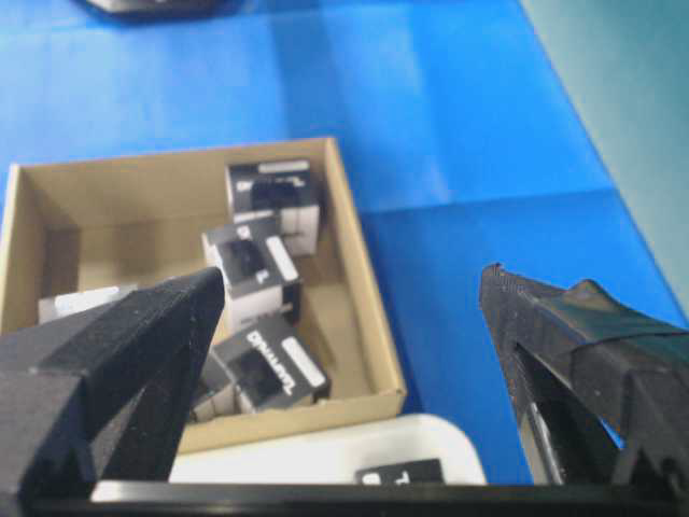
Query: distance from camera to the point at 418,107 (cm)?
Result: 63 cm.
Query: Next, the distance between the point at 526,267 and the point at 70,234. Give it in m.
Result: 0.34 m.
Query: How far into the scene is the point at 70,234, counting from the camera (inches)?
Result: 20 in.
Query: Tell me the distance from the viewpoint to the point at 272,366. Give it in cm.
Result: 40 cm.
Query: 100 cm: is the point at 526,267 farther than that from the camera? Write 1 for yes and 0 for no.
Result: 0
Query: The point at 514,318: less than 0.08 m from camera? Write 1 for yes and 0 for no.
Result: 0
